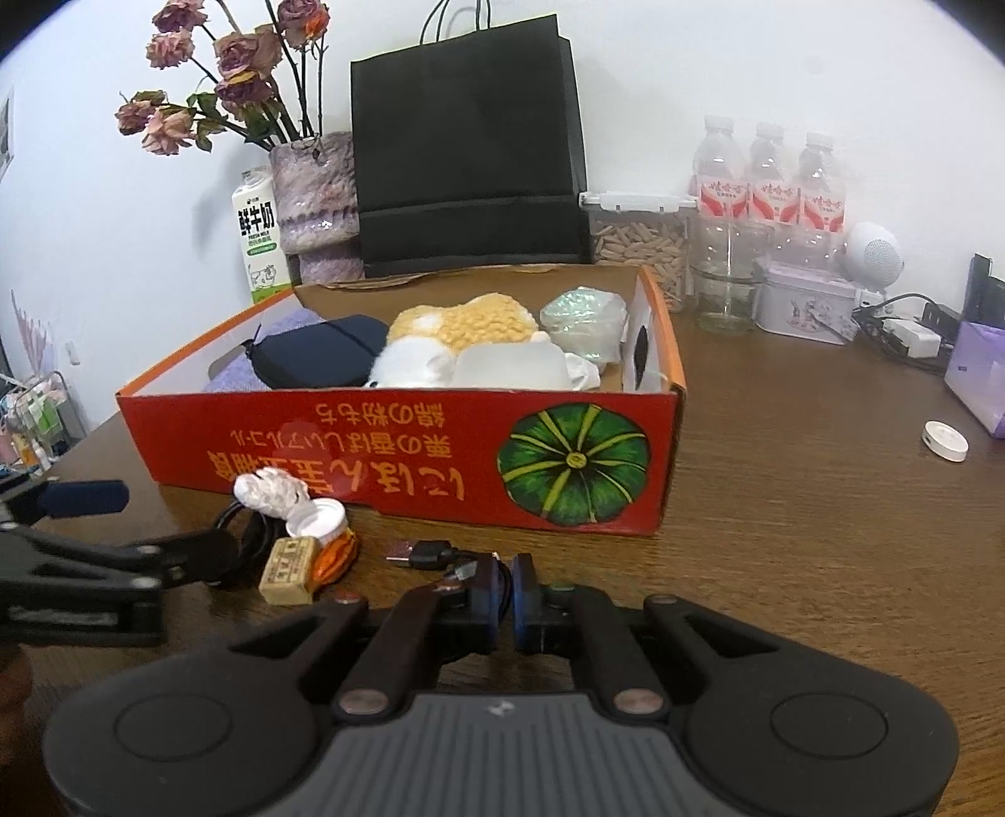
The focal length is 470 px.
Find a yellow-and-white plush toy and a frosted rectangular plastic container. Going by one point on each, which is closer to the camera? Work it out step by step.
Yellow-and-white plush toy: pixel (427, 339), depth ≈ 28.4 cm
Frosted rectangular plastic container: pixel (811, 305), depth ≈ 37.3 cm
Compare the depths: 28.4 < 37.3
Closer: yellow-and-white plush toy
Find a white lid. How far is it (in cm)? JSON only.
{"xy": [615, 202], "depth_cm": 39.9}
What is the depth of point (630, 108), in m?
0.427
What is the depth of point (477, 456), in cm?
18.8
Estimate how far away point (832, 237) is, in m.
0.390
